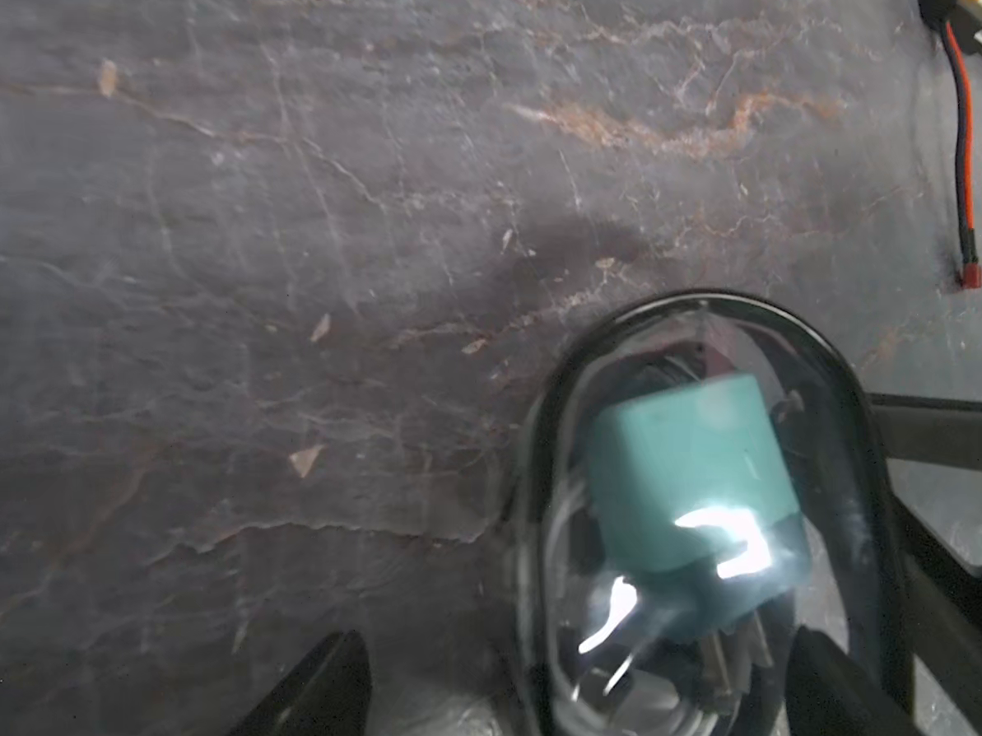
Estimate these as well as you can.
From the current fingertip position, the teal cube charger near (693, 489) is reached by moving 2.3 cm right, 2.0 cm up and 1.9 cm forward.
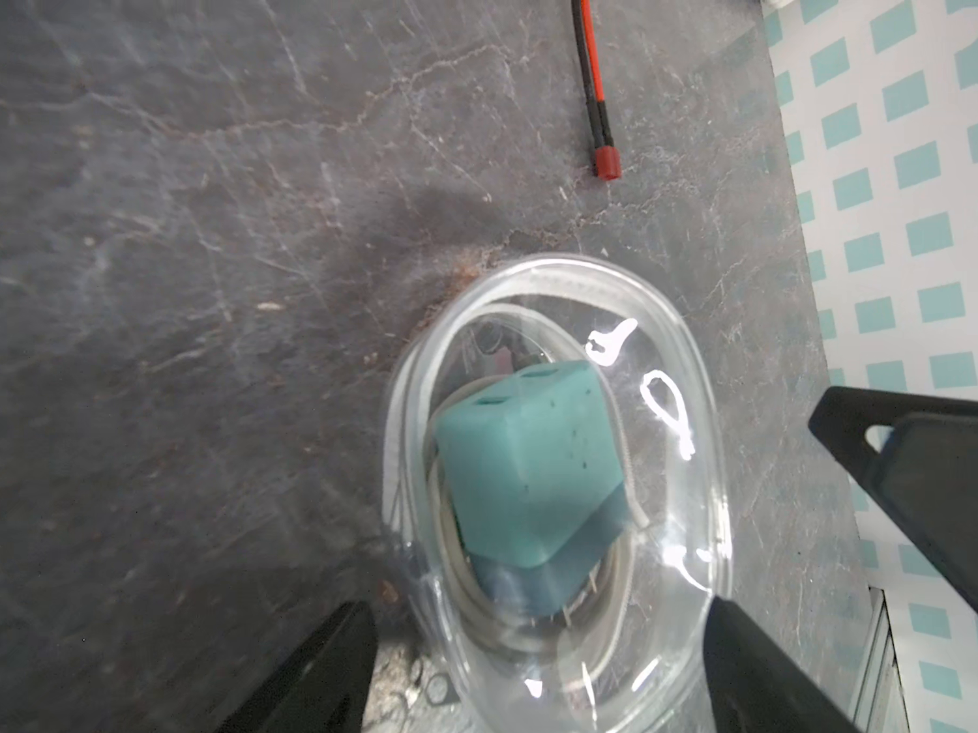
From the current fingertip position, the teal charger near (526, 461) is reached by moving 0.2 cm left, 3.2 cm up and 1.3 cm forward.
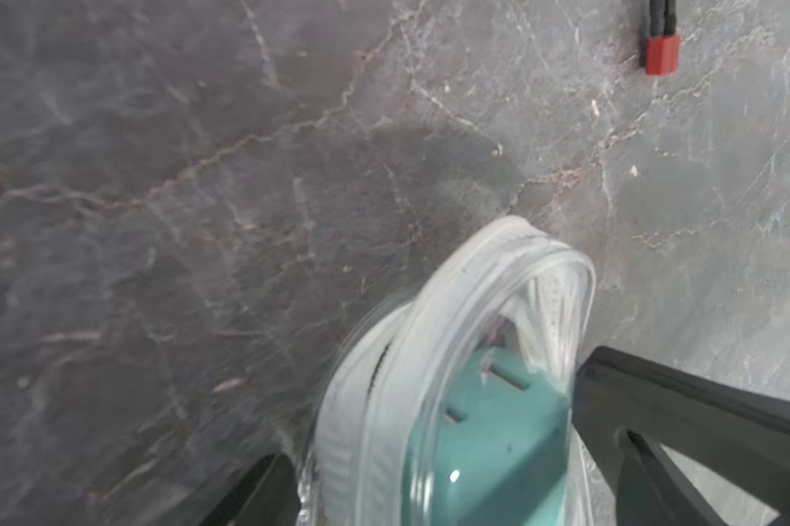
From the current fingertip position, the teal charger near (484, 503) is reached by moving 0.7 cm right, 0.4 cm down and 0.1 cm back.
